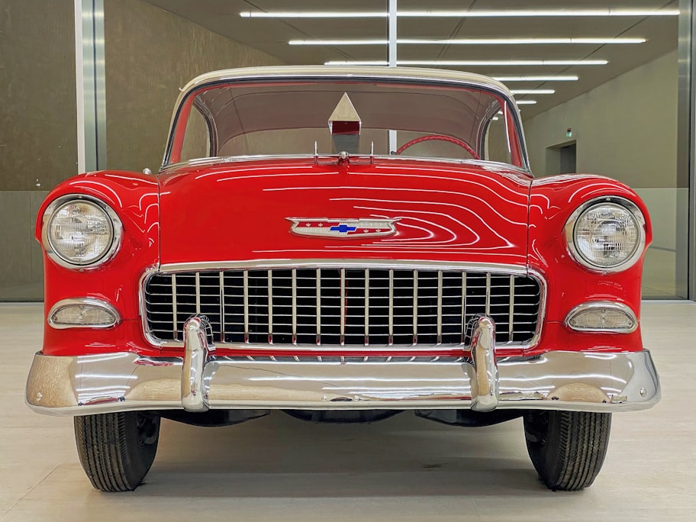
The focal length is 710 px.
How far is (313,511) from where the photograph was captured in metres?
1.76

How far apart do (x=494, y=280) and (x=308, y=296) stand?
43 cm

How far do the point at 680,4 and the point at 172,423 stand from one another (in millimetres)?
5665

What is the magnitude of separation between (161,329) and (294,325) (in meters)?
0.31

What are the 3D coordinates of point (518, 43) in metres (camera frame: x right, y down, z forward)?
(1.47, -1.88, 6.09)

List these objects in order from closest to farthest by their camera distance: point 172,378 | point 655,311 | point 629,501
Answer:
point 172,378
point 629,501
point 655,311

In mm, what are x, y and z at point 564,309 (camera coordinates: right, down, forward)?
(500, 112, 1641)

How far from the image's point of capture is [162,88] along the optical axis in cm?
595

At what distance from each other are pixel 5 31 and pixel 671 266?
6058 mm

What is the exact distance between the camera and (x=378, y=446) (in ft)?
7.49

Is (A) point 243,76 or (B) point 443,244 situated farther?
(A) point 243,76

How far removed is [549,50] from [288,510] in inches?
208

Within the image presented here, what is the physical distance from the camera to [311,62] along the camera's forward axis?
602 centimetres

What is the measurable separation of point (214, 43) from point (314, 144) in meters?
4.19

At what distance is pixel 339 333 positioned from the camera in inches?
64.8

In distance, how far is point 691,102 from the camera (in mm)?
6016

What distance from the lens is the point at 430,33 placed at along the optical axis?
608cm

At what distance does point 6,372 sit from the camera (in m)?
3.33

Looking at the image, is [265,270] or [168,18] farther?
[168,18]

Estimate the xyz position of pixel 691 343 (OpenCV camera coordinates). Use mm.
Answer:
(1965, 473, 4069)

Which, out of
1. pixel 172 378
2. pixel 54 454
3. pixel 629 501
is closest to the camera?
pixel 172 378

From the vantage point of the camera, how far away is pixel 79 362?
1566 millimetres
